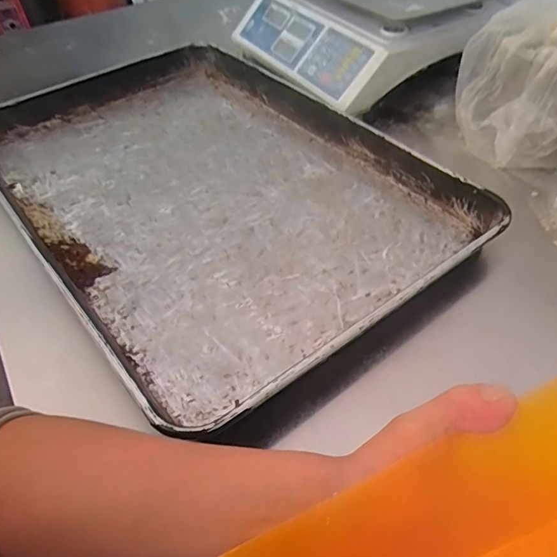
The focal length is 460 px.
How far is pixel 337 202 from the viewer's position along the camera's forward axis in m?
0.554

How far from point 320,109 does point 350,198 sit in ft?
0.542

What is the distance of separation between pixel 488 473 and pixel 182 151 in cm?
56.2

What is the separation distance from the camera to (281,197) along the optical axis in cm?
56.8

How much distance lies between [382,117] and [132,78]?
405mm

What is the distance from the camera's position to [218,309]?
1.462 ft

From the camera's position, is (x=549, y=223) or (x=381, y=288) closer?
(x=381, y=288)

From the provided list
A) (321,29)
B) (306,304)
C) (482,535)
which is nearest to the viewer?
(482,535)

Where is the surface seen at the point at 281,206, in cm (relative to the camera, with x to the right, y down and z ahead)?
(0.4, -8.4, 55.6)

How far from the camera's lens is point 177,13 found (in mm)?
1103

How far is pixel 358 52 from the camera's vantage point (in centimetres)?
65.6

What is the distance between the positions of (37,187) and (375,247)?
0.441m

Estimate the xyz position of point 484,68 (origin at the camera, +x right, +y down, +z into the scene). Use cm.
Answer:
(25.5, -25.8, 58.7)

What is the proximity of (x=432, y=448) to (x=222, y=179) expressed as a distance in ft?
1.522

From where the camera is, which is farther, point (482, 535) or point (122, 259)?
point (122, 259)

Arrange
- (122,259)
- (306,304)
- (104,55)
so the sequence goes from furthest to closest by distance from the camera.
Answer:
(104,55), (122,259), (306,304)

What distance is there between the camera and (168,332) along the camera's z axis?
43.1 centimetres

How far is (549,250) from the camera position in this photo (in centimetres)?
48.2

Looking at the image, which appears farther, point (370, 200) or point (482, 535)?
point (370, 200)

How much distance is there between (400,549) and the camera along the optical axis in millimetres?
212

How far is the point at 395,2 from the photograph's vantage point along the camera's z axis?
701mm

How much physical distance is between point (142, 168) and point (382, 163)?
0.312 meters

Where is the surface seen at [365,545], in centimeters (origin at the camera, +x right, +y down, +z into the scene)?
(4.2, 13.1, 21.5)
